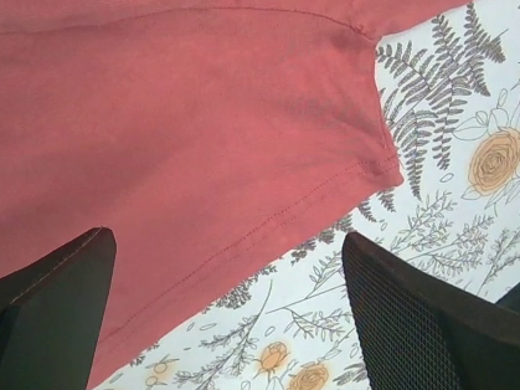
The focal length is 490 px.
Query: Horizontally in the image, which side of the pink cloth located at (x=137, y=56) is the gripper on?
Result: Right.
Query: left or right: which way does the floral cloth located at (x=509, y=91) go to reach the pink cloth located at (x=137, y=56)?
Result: Left.
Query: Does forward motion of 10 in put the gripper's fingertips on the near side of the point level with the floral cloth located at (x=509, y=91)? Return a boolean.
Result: False
